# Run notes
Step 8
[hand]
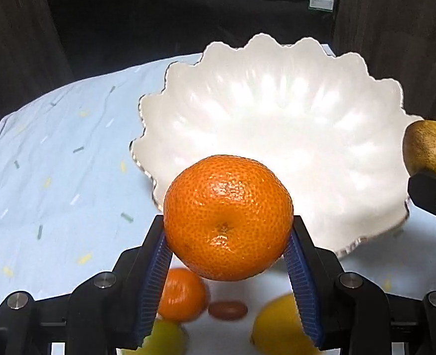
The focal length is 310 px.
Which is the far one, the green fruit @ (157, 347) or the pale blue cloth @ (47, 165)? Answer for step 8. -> The pale blue cloth
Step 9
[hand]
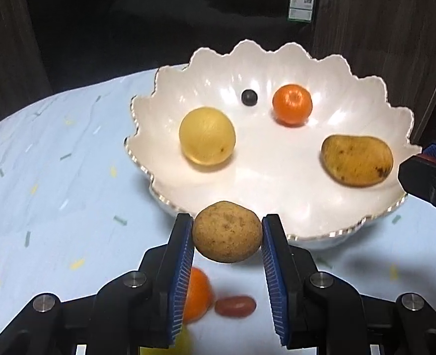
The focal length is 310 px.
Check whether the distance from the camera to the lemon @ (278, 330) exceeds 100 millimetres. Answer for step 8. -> Yes
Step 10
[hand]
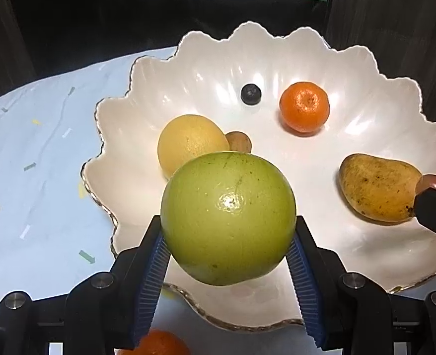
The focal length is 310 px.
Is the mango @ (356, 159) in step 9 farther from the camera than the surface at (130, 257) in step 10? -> Yes
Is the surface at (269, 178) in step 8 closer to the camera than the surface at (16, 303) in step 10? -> No
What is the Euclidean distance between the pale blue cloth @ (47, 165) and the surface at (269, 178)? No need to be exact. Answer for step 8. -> Approx. 318 millimetres
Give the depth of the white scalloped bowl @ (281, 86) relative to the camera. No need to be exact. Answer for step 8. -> Approx. 366 millimetres
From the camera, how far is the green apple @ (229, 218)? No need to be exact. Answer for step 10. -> Approx. 88 millimetres
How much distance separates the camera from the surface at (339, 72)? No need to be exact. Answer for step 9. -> Approx. 344 millimetres
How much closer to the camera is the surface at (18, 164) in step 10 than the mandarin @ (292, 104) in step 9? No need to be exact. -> 64 millimetres
